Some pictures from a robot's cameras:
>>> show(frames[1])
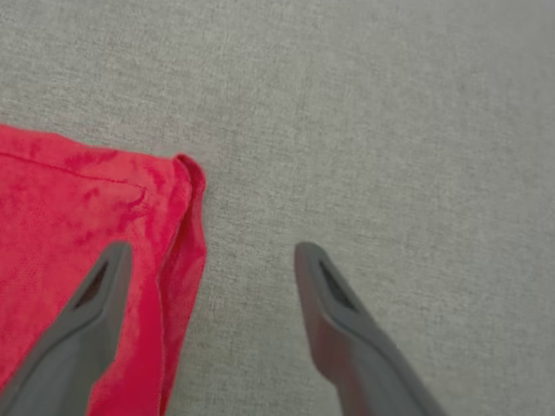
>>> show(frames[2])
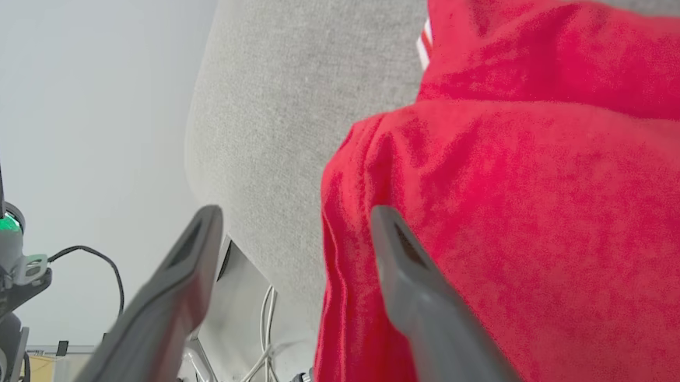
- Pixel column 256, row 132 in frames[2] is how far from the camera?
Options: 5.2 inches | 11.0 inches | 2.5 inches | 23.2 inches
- 11.0 inches
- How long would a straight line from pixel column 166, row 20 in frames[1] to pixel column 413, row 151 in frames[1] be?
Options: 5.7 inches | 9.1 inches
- 5.7 inches
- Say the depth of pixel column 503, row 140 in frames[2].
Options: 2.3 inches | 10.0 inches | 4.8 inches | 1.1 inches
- 4.8 inches
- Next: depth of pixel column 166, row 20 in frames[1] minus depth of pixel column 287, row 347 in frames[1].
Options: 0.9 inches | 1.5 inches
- 1.5 inches
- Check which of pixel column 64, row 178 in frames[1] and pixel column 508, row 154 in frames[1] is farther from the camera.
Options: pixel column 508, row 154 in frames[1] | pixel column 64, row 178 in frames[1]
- pixel column 508, row 154 in frames[1]
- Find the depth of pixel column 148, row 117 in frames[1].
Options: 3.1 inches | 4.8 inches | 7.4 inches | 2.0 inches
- 7.4 inches
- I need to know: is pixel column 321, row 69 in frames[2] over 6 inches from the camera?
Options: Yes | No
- Yes
